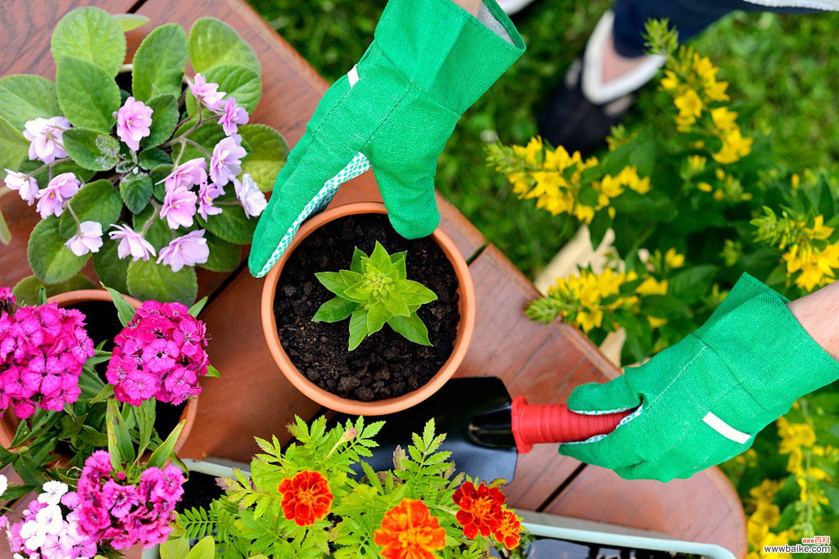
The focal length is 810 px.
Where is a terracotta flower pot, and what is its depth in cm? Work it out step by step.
Position in the image: (384, 403)
Endpoints: (262, 317), (473, 327)
Size in pixels = sqrt((473 - 262)^2 + (327 - 317)^2) = 211 px
Physical size: about 16.4 cm
Distance = focal length * physical size / size in pixels = 810 * 16.4 / 211 = 63.0 cm
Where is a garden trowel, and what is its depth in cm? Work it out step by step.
Position in the image: (485, 426)
Endpoints: (342, 421), (628, 411)
Size in pixels = sqrt((628 - 342)^2 + (421 - 411)^2) = 286 px
Physical size: about 24.3 cm
Distance = focal length * physical size / size in pixels = 810 * 24.3 / 286 = 68.8 cm
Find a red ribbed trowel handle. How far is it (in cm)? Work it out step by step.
Position in the image: (557, 424)
Endpoints: (513, 424), (632, 411)
Size in pixels = sqrt((632 - 513)^2 + (424 - 411)^2) = 120 px
Physical size: about 9.8 cm
Distance = focal length * physical size / size in pixels = 810 * 9.8 / 120 = 66.2 cm
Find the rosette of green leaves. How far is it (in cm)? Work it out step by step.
Position in the image: (375, 297)
Endpoints: (315, 276), (434, 299)
Size in pixels = sqrt((434 - 315)^2 + (299 - 276)^2) = 121 px
Physical size: about 8.8 cm
Distance = focal length * physical size / size in pixels = 810 * 8.8 / 121 = 58.9 cm
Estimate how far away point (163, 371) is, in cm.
53.4
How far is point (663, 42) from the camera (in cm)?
74.0
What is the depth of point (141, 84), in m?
0.632
